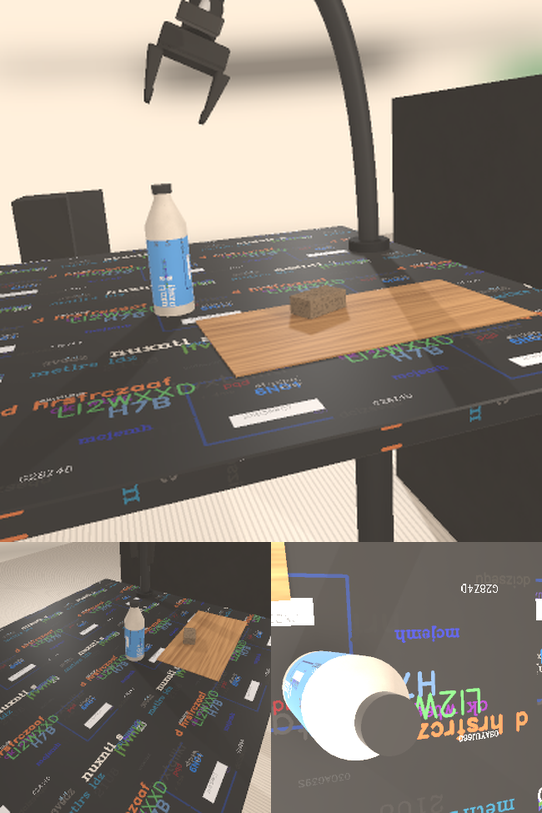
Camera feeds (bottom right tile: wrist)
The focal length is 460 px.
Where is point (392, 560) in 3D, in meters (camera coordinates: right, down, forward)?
(-0.013, -0.105, 0.418)

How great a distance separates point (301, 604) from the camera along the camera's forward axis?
0.39m

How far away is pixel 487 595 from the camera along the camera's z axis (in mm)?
454

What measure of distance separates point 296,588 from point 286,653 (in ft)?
0.18

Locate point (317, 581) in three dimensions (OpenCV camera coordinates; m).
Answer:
(-0.074, -0.081, 0.398)

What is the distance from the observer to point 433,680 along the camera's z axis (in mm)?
441

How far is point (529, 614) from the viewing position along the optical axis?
1.549ft

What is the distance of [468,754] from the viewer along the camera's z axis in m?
0.46

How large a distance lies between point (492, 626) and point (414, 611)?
0.08 metres

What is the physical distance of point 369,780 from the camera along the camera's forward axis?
42.6cm

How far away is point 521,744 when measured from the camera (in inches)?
18.93

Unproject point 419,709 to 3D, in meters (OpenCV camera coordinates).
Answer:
(0.013, 0.030, 0.438)

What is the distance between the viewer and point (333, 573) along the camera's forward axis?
40.1 centimetres

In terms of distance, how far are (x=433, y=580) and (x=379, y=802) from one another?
21.4 centimetres

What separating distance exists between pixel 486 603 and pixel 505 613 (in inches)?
0.93

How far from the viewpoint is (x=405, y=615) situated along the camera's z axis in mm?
426
